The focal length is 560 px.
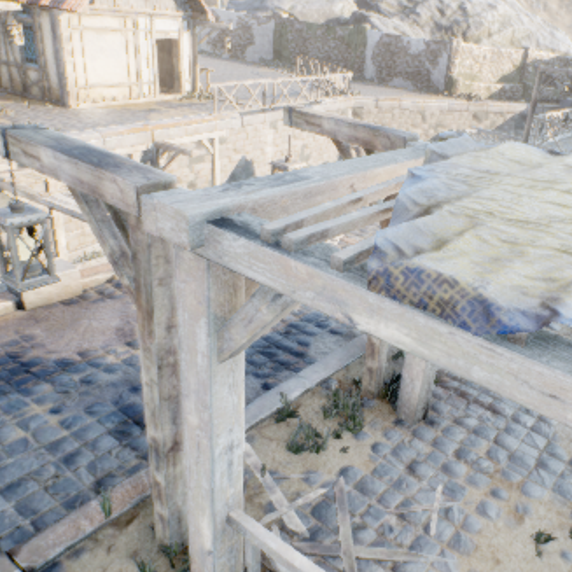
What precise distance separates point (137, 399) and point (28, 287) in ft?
7.55

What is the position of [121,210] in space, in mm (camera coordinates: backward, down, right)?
(-3617, -450, -948)

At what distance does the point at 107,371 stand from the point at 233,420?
145 inches

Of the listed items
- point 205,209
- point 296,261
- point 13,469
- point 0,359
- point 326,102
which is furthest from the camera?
point 326,102

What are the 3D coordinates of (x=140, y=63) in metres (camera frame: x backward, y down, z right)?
(-21.61, -8.00, -4.99)

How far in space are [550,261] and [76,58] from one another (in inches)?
798

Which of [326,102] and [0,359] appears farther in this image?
[326,102]

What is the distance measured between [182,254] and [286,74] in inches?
1346

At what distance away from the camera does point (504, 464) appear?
17.8 feet

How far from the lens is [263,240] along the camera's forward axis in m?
2.64

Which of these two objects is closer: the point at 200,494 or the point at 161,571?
the point at 200,494

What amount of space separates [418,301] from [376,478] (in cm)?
367

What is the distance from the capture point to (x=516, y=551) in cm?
449

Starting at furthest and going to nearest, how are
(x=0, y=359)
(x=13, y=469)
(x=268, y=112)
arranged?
(x=268, y=112) → (x=0, y=359) → (x=13, y=469)

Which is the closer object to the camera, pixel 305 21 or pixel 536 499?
pixel 536 499

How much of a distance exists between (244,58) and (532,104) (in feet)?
82.7

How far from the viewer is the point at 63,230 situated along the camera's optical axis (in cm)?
1646

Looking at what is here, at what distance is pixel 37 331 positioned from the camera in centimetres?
754

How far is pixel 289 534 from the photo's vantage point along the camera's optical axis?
4.74 meters

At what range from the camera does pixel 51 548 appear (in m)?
4.63

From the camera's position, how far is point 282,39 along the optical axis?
126 ft

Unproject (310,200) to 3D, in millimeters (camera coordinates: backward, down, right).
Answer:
(-3342, -505, 166)

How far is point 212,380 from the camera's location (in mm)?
3254
